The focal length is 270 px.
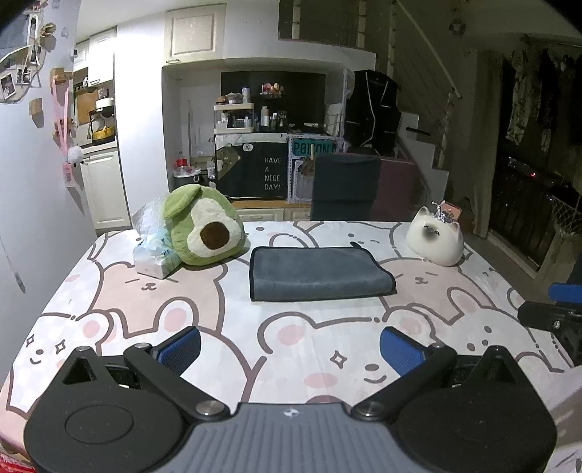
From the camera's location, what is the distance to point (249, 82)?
202.3cm

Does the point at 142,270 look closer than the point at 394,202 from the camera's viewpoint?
Yes

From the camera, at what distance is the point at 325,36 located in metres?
1.548

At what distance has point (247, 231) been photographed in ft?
2.481

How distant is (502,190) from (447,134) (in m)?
1.024

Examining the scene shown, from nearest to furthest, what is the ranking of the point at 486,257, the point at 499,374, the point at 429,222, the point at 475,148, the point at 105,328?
1. the point at 499,374
2. the point at 105,328
3. the point at 429,222
4. the point at 486,257
5. the point at 475,148

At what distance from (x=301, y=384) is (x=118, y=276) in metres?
0.484

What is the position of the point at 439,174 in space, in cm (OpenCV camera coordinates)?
(145.9, -88.3, 225.5)

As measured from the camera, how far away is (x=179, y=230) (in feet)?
1.836

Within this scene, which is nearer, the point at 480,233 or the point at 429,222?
the point at 429,222

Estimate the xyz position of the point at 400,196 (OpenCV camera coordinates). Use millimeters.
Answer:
(928, -580, 2110)

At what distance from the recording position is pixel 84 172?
1.850 meters

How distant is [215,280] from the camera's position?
56.5cm

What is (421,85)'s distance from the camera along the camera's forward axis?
179.9 cm

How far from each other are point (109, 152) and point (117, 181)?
286 millimetres

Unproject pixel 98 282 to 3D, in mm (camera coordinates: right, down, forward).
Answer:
(-457, 40, 530)

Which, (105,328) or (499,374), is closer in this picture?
(499,374)

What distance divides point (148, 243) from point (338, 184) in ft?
3.563

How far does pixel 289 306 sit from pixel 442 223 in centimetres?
46.2

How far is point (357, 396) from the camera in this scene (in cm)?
35.0

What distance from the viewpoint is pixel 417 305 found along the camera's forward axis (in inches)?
20.51

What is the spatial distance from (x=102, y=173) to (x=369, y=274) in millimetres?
2424

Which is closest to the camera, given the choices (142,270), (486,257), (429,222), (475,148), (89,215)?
(142,270)
